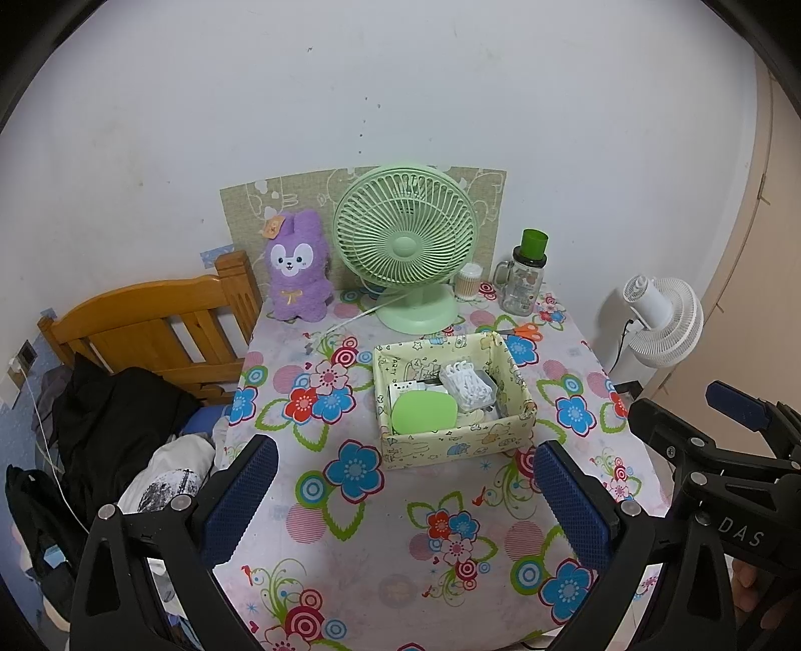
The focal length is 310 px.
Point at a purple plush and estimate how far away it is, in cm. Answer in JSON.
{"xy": [296, 258], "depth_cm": 55.0}
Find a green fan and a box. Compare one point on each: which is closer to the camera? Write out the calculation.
Green fan: pixel (404, 225), depth ~ 39.4 cm
Box: pixel (410, 360), depth ~ 45.8 cm
Comparison: 39.4 < 45.8
Closer: green fan
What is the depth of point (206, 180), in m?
0.46
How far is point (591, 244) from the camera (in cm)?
68.9
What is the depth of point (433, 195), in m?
0.37
